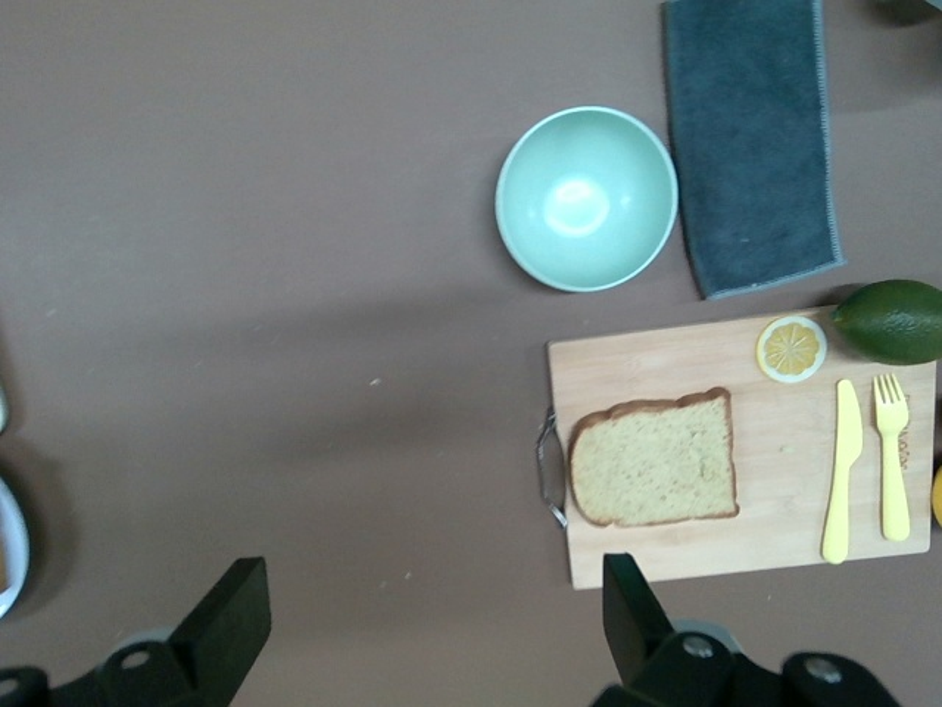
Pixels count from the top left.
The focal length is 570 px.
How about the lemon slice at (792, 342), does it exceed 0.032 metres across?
yes

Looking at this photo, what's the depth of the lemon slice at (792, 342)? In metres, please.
around 0.481 metres

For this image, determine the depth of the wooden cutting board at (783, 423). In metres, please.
around 0.500 metres

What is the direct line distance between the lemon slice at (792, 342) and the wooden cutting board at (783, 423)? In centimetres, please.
around 7.4 centimetres

